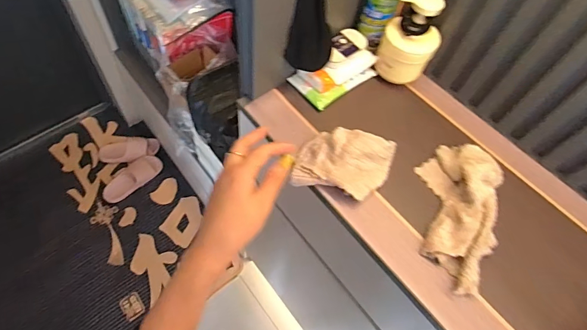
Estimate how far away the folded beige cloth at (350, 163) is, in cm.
51.1
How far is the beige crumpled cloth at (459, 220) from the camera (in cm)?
47.9
